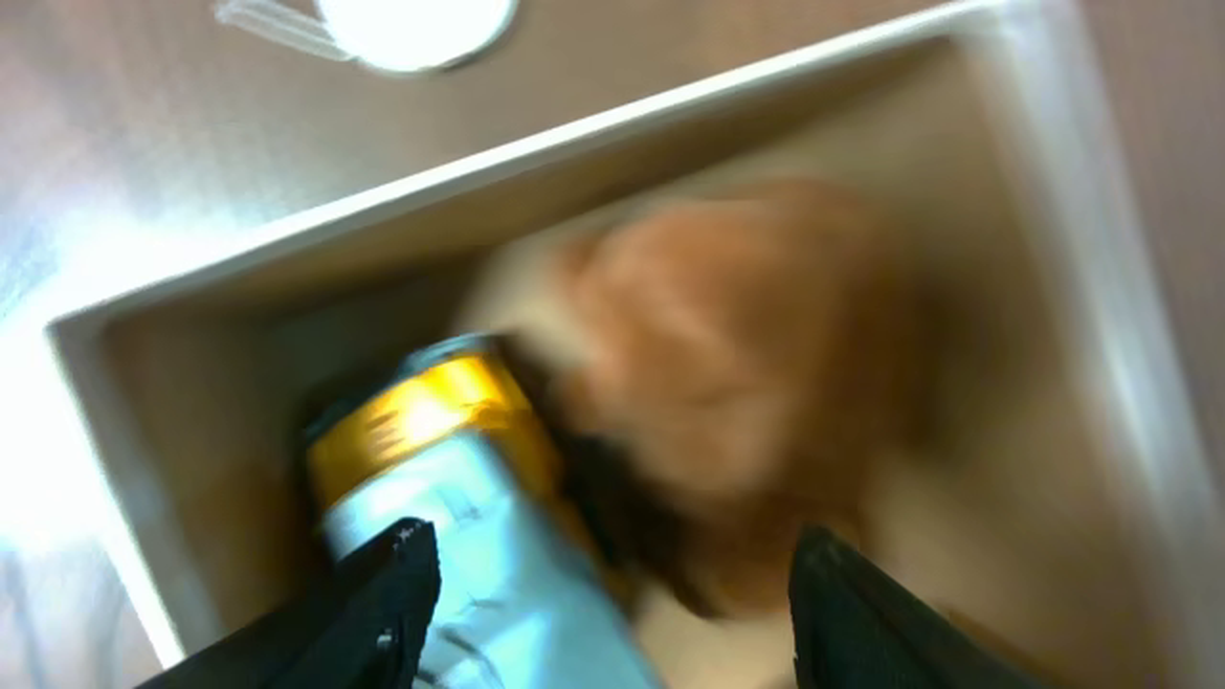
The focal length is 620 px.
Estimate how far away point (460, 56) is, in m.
0.198
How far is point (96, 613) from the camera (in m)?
0.189
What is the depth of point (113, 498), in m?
0.099
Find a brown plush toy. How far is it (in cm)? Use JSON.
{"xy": [737, 297], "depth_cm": 13.3}
